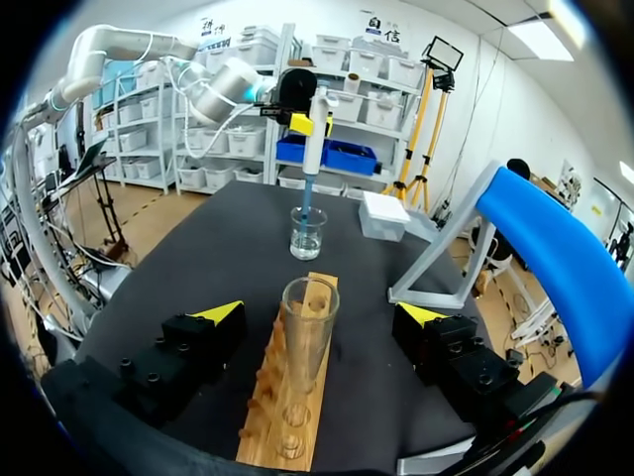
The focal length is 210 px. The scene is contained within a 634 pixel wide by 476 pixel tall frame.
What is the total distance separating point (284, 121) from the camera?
1.077 feet

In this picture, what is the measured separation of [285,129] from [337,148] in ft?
1.867

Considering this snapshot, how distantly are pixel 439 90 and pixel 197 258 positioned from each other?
8.101ft

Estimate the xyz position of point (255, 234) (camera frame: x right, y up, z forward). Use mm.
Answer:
(-143, -6, 437)

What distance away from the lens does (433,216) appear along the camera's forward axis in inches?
93.58

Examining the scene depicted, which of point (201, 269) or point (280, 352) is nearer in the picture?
point (280, 352)

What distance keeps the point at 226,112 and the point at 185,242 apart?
306mm

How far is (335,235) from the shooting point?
1.570 feet

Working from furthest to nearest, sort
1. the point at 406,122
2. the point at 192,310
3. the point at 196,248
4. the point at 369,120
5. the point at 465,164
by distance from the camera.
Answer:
1. the point at 465,164
2. the point at 406,122
3. the point at 369,120
4. the point at 196,248
5. the point at 192,310

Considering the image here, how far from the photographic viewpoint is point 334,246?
1.458ft

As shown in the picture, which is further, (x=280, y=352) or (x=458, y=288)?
(x=458, y=288)

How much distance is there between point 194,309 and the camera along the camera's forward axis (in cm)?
25.7

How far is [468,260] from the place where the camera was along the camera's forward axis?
1.854 metres

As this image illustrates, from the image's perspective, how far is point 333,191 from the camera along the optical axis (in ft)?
6.093

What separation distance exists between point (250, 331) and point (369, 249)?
302 mm

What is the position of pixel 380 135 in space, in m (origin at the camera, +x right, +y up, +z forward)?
(0.639, 1.032, 2.016)

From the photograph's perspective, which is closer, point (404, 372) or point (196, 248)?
point (404, 372)

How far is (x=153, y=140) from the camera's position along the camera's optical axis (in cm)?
210.4

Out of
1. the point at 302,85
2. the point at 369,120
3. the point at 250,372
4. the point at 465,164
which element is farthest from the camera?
the point at 465,164

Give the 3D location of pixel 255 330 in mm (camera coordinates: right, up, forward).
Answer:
(-91, -137, 256)

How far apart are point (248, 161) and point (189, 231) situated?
1864 millimetres

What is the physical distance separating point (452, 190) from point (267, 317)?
8.476ft

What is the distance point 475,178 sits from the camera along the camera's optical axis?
2.041m
